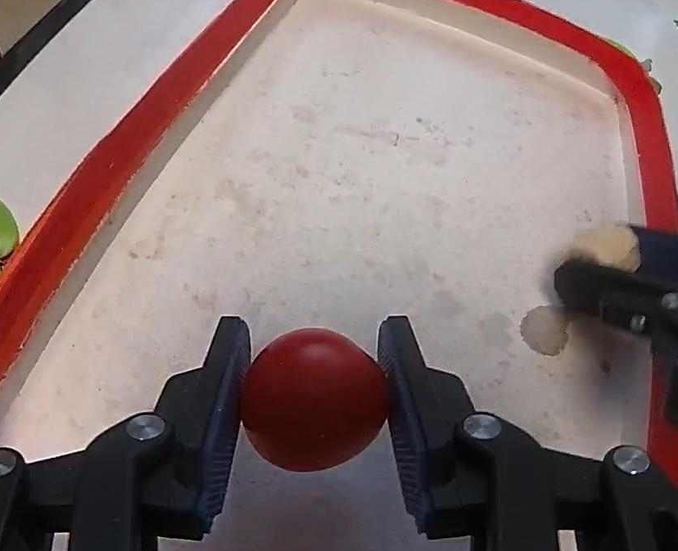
Between the spot at (x=588, y=47) and the round red tomato near (x=314, y=399), the distance is 9.7 inches.
Out of the red-rimmed tray near (x=656, y=173) and the round red tomato near (x=314, y=399), closest to the camera is the round red tomato.
The z-distance from the camera to the spot at (x=131, y=22) is 7.7 inches.
